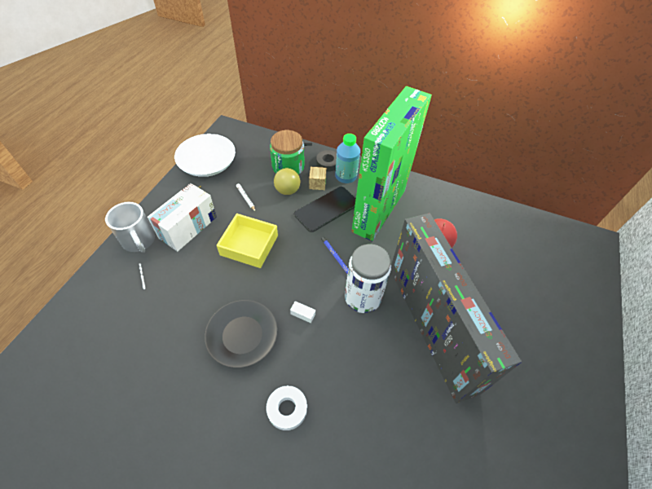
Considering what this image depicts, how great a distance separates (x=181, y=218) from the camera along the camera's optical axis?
0.867 metres

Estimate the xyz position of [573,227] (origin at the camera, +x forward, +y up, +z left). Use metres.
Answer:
(0.988, 0.042, -0.618)

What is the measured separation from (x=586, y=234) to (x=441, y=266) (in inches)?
20.87

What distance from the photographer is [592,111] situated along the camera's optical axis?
0.932 meters

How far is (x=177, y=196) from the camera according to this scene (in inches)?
35.55

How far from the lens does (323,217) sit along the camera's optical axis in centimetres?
97.4

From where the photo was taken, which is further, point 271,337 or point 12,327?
point 12,327

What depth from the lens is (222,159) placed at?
108.8cm

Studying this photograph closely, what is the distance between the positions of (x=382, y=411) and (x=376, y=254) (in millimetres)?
286

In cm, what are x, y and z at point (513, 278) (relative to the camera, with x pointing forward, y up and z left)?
(89.7, -7.7, -42.6)

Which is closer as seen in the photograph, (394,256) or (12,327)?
(394,256)

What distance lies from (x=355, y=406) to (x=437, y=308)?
9.18 inches

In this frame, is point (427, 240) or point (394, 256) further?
point (394, 256)

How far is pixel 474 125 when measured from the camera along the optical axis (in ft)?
3.522

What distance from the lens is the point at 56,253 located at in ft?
6.490

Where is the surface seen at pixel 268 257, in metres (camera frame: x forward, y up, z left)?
(0.909, -0.031, 0.132)

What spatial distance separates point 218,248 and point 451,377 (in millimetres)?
552

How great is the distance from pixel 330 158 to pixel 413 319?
1.678ft

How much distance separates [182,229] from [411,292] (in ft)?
1.706

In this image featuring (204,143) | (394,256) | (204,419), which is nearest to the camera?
(204,419)

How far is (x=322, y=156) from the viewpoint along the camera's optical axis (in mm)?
1084

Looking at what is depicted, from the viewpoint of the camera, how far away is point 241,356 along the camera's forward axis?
2.511ft

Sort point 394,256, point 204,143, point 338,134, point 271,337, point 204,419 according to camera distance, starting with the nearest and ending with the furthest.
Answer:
point 204,419 → point 271,337 → point 394,256 → point 204,143 → point 338,134
